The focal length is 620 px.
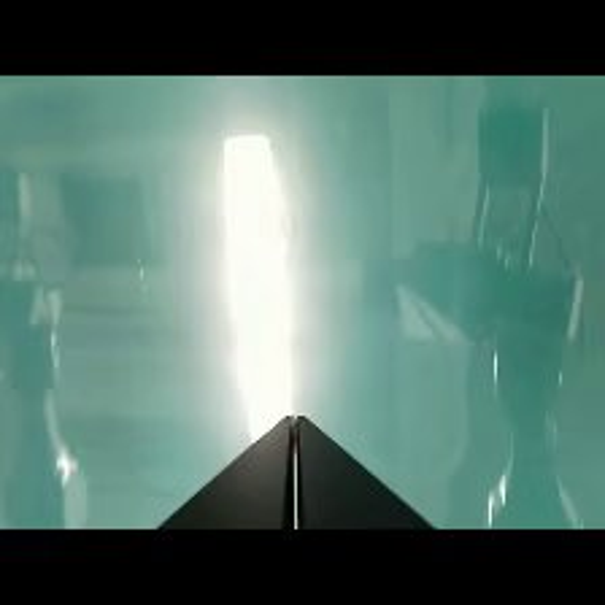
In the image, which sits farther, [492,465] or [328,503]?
[492,465]

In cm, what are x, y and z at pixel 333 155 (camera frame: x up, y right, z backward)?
(7.1, 2.8, -24.1)

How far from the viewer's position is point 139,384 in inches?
11.67

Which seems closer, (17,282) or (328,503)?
(328,503)

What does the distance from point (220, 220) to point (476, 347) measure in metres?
0.117

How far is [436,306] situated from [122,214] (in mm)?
140

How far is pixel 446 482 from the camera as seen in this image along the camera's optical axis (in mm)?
266

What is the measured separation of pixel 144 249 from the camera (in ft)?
0.905

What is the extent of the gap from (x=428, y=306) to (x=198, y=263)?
9.9 centimetres

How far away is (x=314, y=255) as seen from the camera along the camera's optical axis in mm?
255

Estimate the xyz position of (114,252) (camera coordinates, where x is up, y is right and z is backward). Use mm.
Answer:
(38, -67, -280)

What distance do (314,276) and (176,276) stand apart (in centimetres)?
6.2

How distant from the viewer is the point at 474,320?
244 millimetres

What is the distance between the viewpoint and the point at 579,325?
23.4 centimetres

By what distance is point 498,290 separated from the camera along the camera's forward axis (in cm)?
23.8

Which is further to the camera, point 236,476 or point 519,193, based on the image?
point 519,193

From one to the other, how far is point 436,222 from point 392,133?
3.7cm

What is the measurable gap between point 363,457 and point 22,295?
17.8 centimetres

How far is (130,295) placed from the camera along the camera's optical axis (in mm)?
284

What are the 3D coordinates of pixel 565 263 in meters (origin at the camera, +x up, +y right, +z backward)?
(0.027, 0.112, -0.229)

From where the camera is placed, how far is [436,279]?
0.244m
